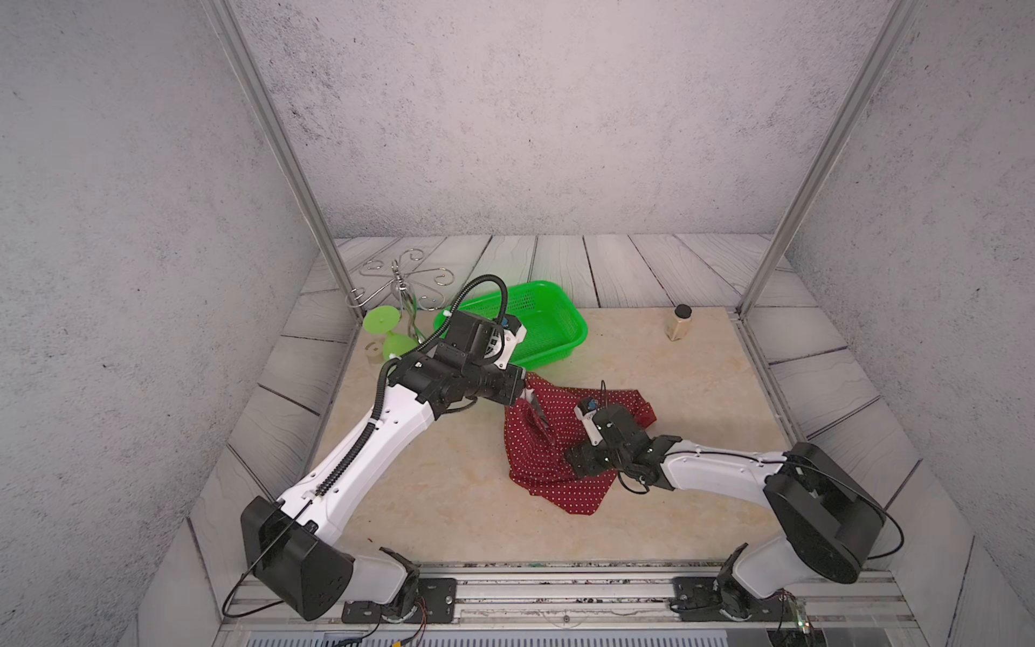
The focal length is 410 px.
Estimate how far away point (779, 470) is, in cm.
48.7
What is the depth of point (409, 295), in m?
0.908
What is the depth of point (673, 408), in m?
1.022
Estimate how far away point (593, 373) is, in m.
1.093
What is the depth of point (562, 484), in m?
0.844
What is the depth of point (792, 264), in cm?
105.1
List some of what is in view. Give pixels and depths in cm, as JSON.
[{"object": "small spice jar black lid", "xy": [676, 331], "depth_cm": 112.4}, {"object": "small clear glass cup", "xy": [374, 354], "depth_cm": 99.9}]
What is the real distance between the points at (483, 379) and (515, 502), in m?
0.367
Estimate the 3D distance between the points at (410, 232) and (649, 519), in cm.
89.4
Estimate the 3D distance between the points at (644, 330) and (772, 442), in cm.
42.5
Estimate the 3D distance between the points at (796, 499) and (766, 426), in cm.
60.9
